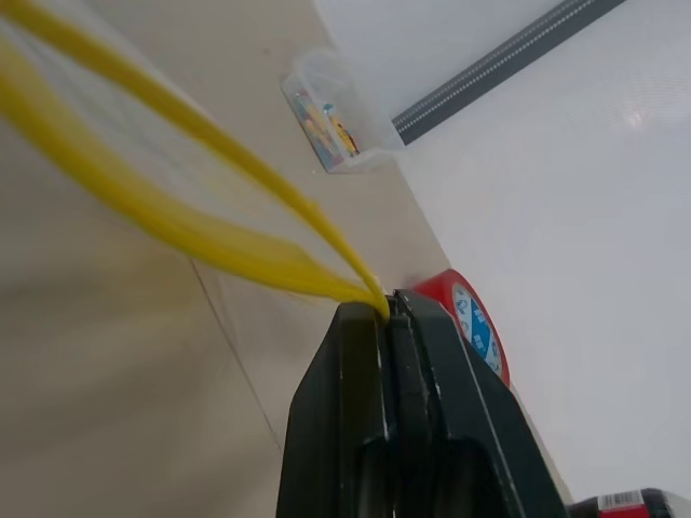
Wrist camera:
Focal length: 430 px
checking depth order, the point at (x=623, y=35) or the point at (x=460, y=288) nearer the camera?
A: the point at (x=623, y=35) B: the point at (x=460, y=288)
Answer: B: the point at (x=460, y=288)
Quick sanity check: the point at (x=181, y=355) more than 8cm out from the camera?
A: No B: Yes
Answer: B: Yes
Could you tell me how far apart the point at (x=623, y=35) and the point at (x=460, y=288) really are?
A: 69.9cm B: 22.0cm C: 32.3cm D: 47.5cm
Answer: D: 47.5cm
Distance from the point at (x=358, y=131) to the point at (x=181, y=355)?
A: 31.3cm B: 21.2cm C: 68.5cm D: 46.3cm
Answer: A: 31.3cm
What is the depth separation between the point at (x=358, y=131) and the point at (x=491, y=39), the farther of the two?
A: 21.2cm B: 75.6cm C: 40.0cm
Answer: A: 21.2cm
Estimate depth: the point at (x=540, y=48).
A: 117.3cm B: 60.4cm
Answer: B: 60.4cm
